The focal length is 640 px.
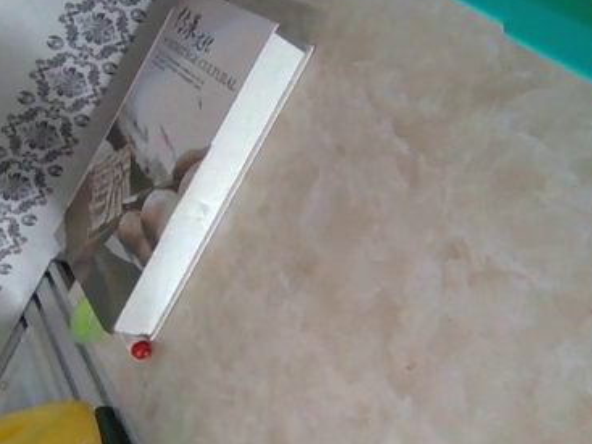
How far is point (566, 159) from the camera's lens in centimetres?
31.2

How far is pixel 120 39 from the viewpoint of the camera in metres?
0.64

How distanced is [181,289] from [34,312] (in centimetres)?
26.3

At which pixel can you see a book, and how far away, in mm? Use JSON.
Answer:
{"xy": [189, 157], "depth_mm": 492}

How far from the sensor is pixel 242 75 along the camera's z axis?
47.2cm

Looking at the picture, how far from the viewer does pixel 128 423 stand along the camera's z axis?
52.7cm

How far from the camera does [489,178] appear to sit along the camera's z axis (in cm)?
34.3

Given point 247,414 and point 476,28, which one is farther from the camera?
point 247,414

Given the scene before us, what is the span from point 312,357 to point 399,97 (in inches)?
6.92

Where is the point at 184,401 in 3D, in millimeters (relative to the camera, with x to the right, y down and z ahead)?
(-81, 132, 483)

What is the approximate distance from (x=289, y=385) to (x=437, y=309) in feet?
0.39

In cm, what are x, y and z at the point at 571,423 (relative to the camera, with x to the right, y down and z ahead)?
(12.5, 9.1, 27.9)

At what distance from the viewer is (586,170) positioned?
0.30 meters

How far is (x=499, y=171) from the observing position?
0.34m

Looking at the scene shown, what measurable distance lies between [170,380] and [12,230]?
0.923 ft

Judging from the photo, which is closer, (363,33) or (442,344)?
(442,344)

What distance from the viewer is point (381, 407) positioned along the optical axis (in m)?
0.36
